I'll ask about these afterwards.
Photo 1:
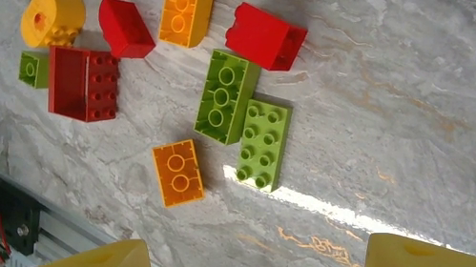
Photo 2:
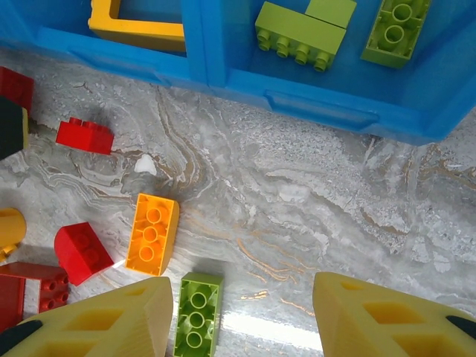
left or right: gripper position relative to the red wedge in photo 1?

right

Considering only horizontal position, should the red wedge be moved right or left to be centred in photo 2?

right

